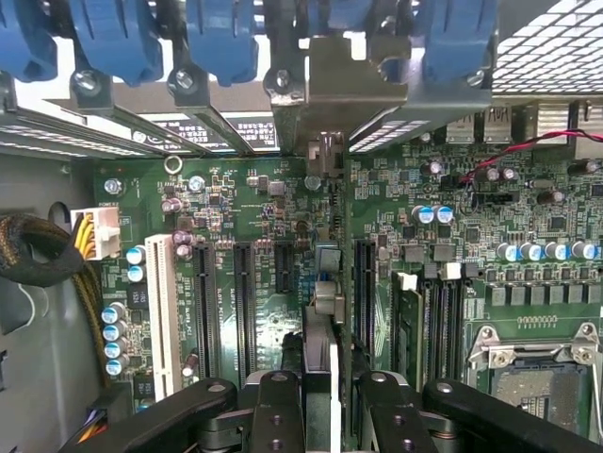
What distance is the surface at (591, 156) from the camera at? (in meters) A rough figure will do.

0.16 m.

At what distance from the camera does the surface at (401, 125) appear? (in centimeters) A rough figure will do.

10 cm.

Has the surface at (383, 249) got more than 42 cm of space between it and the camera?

No.

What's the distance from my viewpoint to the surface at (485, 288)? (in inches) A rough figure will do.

8 in.

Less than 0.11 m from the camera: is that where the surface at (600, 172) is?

No.

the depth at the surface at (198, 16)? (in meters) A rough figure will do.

0.06 m.

